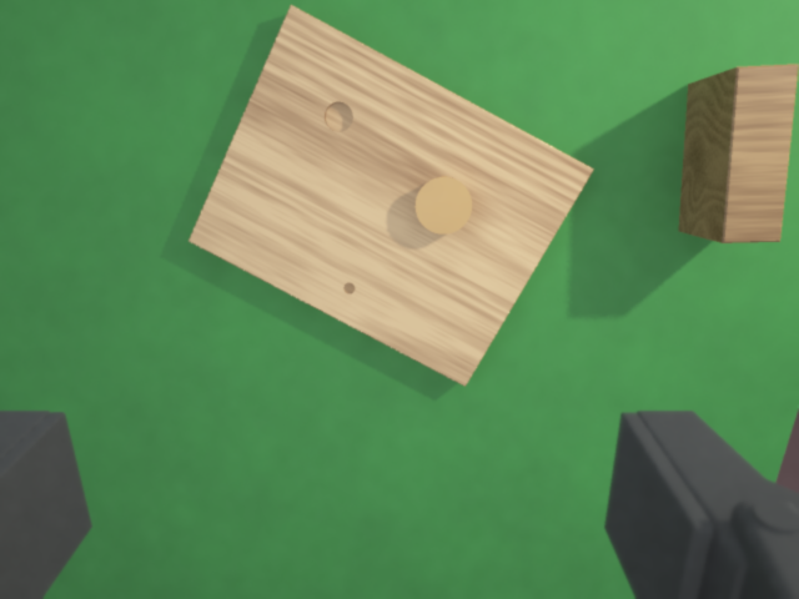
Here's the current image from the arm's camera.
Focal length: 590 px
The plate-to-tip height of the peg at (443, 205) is 0.012 meters.
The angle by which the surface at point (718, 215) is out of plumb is 1 deg.
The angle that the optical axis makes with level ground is 77 deg.
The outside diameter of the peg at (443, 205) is 0.031 meters.
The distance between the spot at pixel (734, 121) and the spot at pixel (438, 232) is 0.149 meters.
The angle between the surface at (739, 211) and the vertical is 90 deg.
